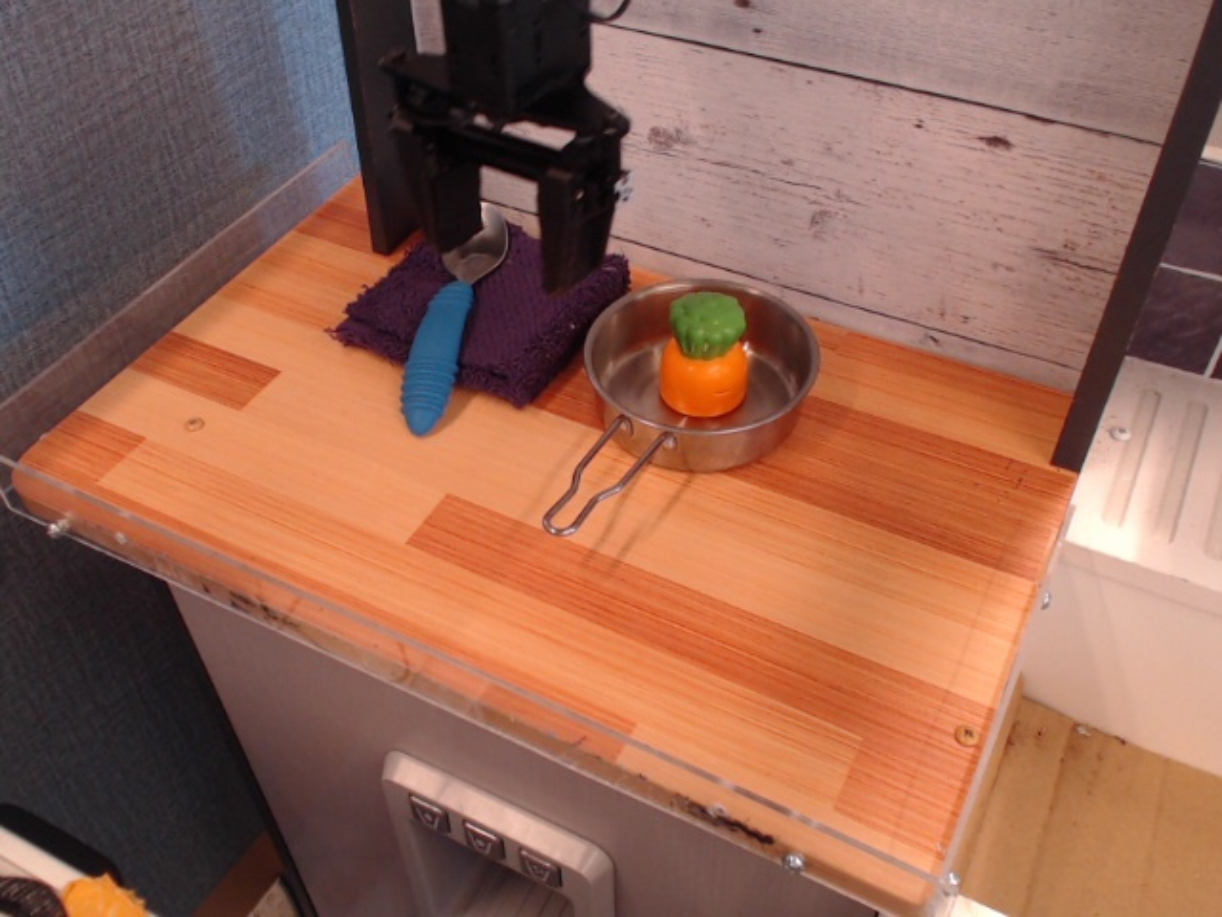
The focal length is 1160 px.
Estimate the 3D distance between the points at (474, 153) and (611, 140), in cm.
6.3
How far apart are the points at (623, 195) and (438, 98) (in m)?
0.082
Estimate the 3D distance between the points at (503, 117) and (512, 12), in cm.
3.4
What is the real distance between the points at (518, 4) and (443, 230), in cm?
9.8
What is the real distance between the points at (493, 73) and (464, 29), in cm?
1.6
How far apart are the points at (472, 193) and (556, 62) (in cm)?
7.0
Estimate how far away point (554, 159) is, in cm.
39.0
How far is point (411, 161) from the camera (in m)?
0.414
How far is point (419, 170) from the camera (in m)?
0.414
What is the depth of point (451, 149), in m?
0.412
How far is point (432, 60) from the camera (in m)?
0.410
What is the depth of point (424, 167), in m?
0.411
